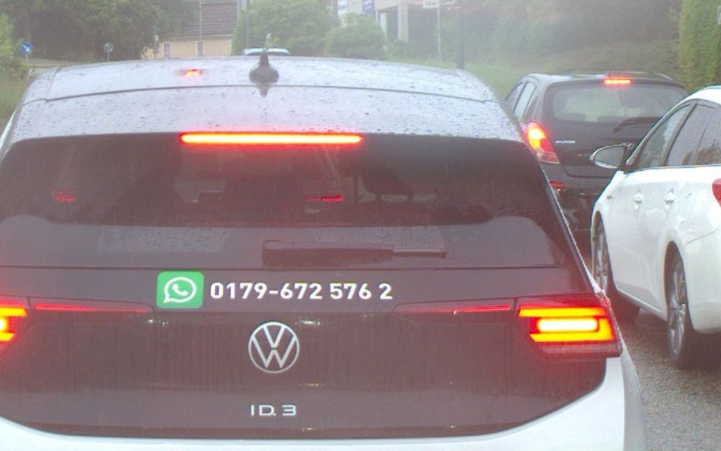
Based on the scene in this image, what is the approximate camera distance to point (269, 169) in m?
5.77

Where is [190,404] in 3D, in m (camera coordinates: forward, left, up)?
(5.77, 0.36, -0.38)

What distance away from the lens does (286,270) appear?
5.79 meters

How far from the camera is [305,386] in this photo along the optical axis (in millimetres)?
5772

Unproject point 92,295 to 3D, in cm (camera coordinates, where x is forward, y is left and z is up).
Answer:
(586, 58, -15)

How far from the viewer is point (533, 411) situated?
5.92m

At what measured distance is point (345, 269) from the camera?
5.76 m

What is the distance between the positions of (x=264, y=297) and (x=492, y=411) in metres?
0.56

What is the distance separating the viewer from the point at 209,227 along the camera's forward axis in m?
5.78

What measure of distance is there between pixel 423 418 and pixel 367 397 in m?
0.13

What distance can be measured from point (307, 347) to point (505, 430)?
46 cm

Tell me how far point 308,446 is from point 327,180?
566 mm

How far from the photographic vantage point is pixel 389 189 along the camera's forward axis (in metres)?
5.83

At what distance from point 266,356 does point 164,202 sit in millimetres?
398

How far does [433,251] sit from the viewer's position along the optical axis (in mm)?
5908

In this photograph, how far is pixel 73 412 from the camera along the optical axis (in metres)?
5.90

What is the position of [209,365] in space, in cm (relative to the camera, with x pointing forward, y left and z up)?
(577, 32, -30)

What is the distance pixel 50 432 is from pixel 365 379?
0.68 meters
